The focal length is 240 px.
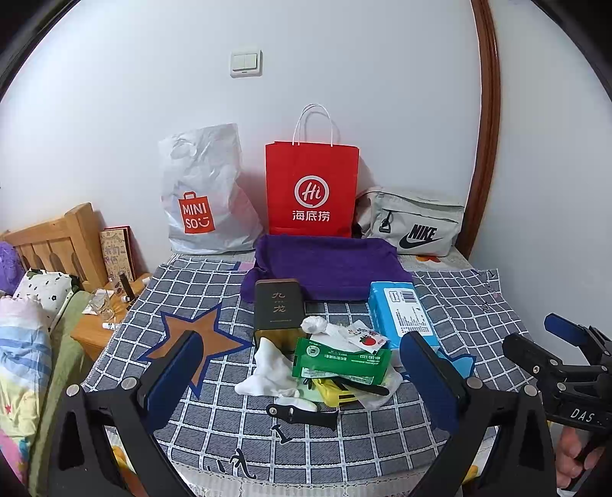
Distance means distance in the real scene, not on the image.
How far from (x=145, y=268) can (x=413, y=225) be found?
0.973 meters

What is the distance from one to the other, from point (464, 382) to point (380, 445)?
10.13 inches

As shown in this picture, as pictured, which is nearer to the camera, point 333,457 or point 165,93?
point 333,457

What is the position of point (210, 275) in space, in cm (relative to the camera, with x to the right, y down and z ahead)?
(-21.4, 2.1, 51.9)

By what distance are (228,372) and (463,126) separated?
0.947 metres

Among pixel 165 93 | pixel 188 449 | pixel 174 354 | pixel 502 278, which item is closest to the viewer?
pixel 174 354

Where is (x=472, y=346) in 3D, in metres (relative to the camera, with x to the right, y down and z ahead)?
(0.331, 0.157, 0.349)

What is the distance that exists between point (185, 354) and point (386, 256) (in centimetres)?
55.8

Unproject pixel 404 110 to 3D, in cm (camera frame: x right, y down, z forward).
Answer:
(30.9, -46.8, 54.5)

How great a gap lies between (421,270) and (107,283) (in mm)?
1139

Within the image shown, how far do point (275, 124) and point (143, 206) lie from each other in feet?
1.725

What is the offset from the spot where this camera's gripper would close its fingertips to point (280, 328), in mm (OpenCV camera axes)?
(-30, 54, 196)

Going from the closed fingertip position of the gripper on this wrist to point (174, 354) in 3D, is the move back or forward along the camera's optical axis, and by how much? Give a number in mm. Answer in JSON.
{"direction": "back", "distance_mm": 50}

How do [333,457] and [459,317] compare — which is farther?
[459,317]

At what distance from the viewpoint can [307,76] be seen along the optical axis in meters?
0.494

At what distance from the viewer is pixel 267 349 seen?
308 mm

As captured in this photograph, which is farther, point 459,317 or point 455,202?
point 455,202

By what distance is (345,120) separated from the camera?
57.0cm

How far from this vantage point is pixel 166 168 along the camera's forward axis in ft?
1.461

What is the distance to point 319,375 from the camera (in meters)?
0.277

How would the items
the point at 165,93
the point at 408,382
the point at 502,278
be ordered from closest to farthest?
1. the point at 408,382
2. the point at 165,93
3. the point at 502,278

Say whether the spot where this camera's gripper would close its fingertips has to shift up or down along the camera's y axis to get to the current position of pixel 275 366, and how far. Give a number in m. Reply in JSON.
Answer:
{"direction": "down", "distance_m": 0.099}

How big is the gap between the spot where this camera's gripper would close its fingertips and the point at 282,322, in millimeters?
210

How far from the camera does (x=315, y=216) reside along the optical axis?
23.74 inches

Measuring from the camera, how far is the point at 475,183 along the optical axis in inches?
25.34

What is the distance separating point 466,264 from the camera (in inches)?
24.40

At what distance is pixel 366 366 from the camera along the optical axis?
27.5 centimetres
